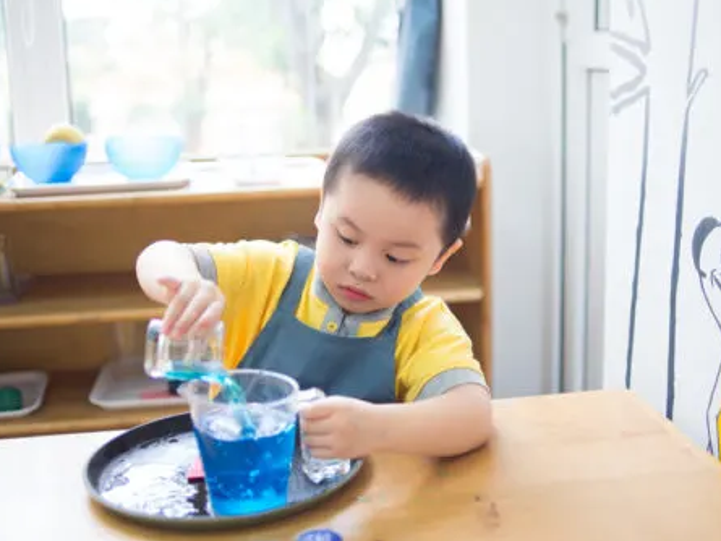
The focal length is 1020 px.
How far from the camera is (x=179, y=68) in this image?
281 centimetres

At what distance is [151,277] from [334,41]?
1.76 meters

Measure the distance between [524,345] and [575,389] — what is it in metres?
0.28

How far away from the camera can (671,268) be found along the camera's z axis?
1.44 meters

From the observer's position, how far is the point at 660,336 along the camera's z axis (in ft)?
4.89

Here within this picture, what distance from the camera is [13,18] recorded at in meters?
2.71

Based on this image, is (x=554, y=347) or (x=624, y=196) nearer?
(x=624, y=196)

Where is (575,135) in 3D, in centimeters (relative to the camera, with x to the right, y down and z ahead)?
(51, -32, 241)

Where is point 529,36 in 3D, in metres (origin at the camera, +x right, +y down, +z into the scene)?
(0.43, -0.59, 2.56)

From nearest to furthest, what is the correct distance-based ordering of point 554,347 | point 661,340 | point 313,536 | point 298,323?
point 313,536, point 298,323, point 661,340, point 554,347

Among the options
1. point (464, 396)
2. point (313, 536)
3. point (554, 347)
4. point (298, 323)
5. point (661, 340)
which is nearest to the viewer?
point (313, 536)

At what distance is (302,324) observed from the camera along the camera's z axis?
126cm

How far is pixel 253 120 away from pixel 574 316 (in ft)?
3.42

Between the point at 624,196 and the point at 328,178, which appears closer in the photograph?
the point at 328,178

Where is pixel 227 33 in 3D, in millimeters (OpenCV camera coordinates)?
(-363, -649, 2799)

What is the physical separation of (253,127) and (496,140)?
675mm

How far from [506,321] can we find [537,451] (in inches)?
65.7

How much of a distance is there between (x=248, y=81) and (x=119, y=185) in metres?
0.65

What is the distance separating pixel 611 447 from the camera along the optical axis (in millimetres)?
1031

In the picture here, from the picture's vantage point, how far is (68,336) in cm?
264

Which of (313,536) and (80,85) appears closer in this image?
(313,536)

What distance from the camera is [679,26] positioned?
54.2 inches

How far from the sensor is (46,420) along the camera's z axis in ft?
7.60
